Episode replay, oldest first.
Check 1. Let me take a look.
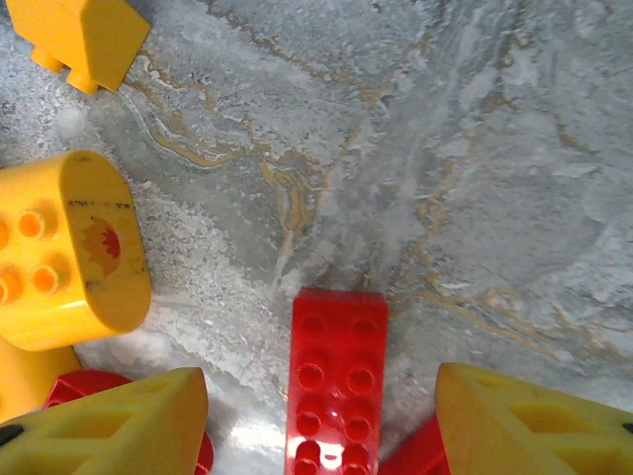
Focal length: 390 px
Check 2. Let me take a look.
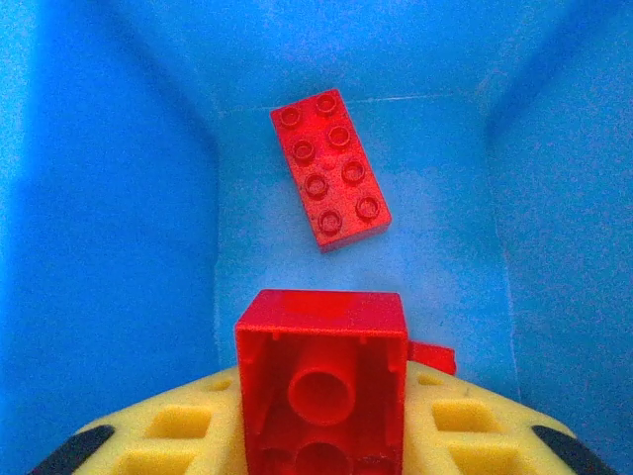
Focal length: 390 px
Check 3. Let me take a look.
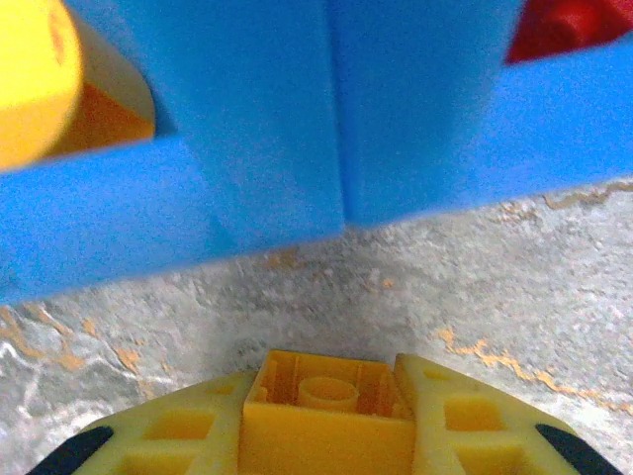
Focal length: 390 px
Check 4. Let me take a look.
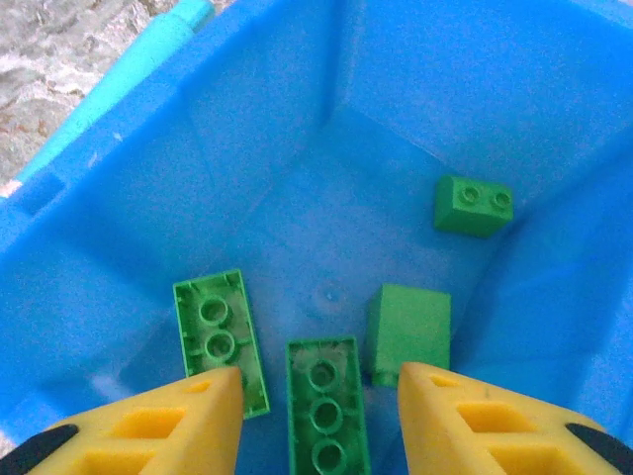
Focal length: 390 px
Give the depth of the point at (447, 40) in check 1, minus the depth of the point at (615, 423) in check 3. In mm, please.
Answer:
37 millimeters.
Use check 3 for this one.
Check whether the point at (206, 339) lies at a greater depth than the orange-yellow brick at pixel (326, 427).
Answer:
Yep.
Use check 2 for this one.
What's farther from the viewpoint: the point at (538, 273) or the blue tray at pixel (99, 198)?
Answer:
The point at (538, 273).
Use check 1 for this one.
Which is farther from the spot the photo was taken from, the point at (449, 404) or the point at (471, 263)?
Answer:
The point at (471, 263).
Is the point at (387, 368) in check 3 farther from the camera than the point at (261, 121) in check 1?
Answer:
Nope.
